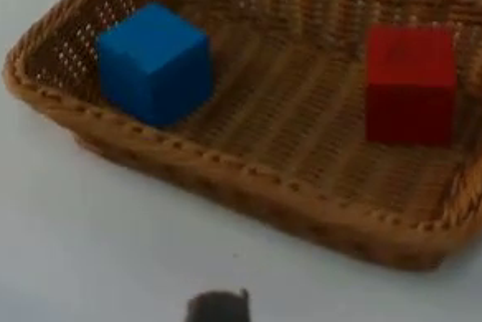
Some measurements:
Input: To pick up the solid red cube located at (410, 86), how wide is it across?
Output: 5 cm.
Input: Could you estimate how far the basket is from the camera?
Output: 60 cm.
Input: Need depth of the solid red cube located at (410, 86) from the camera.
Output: 56 cm.
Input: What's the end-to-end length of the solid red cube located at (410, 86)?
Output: 7 cm.
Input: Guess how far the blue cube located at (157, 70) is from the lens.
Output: 58 cm.
